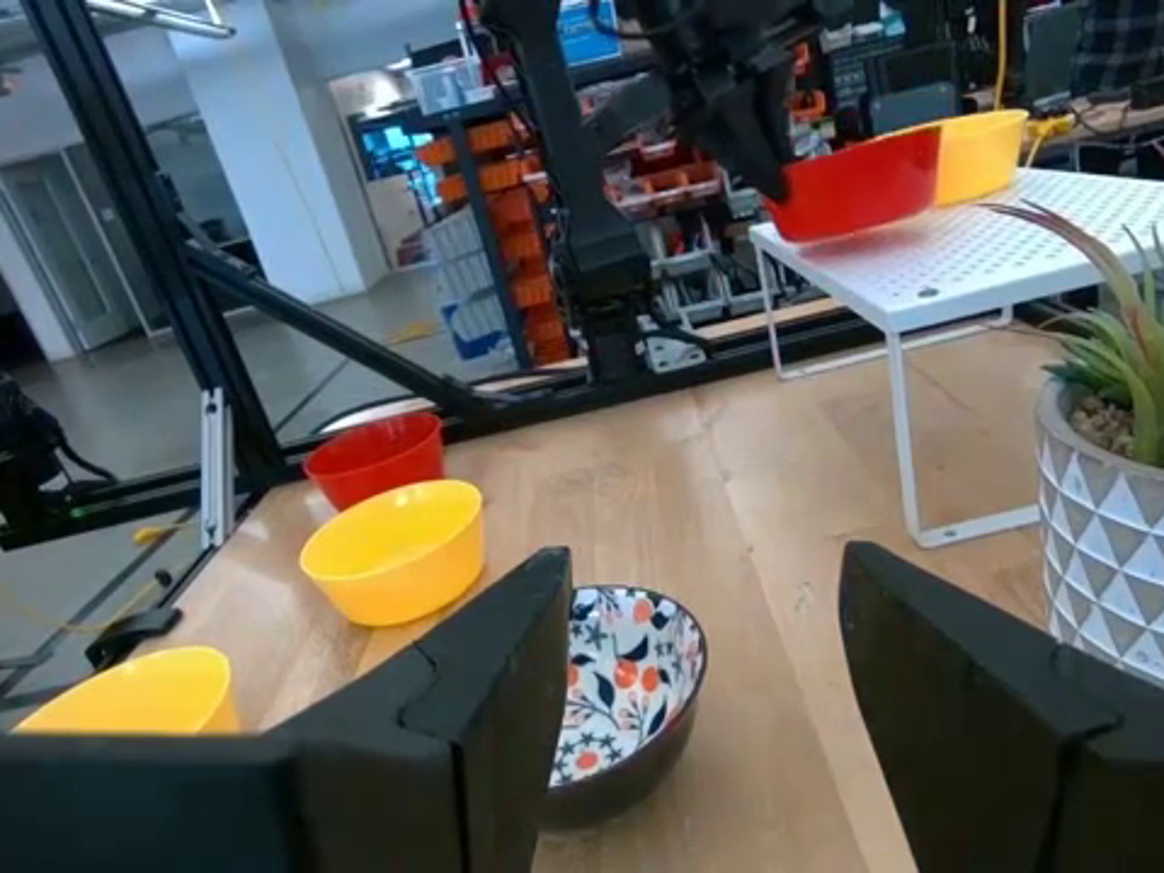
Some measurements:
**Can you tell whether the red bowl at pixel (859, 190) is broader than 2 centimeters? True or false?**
true

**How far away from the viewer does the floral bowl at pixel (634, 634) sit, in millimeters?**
344 millimeters

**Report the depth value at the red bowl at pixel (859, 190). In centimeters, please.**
47.2 centimeters

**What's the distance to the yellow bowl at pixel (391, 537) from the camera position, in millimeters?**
550 millimeters

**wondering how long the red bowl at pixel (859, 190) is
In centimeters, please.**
10.1 centimeters

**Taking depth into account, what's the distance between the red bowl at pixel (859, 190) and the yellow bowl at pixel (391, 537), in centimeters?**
38.2 centimeters

